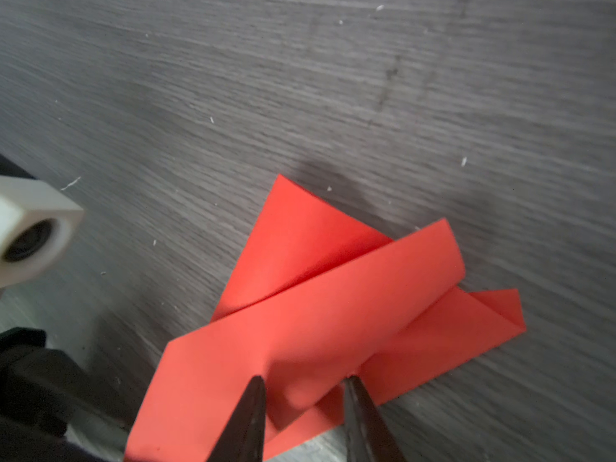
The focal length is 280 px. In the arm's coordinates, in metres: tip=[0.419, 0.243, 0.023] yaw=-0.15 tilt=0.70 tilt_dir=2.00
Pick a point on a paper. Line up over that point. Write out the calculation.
Paper: at (318, 314)
Going straight down, the gripper lands at: (308, 390)
Offset right in the picture ~ 0.007 m
Offset up in the picture ~ 0.024 m
Picture right, in the arm's axes = (cos(yaw), sin(yaw)) = (cos(-0.15), sin(-0.15)) = (0.989, -0.149)
Picture up, in the arm's axes = (-sin(yaw), cos(yaw)) = (0.149, 0.989)
Move = offset right * picture right + offset up * picture up = 0.007 * (0.989, -0.149) + 0.024 * (0.149, 0.989) = (0.010, 0.023) m
Target = tip + move = (0.419, 0.243) + (0.010, 0.023) = (0.429, 0.266) m
Length of the move = sqrt(0.010**2 + 0.023**2) = 0.025 m
Lined up before the move (within 0.02 m)? 0.025 >= 0.02, so no
